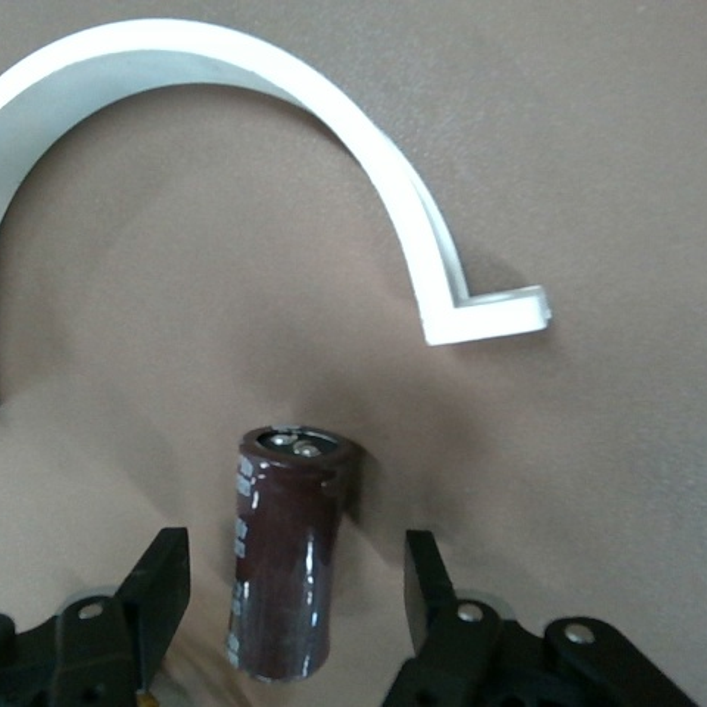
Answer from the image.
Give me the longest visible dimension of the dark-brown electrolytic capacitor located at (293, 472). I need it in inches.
close to 2.6 inches
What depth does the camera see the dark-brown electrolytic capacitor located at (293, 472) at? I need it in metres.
Somewhere near 0.139 metres.
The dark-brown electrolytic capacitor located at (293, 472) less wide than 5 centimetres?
yes
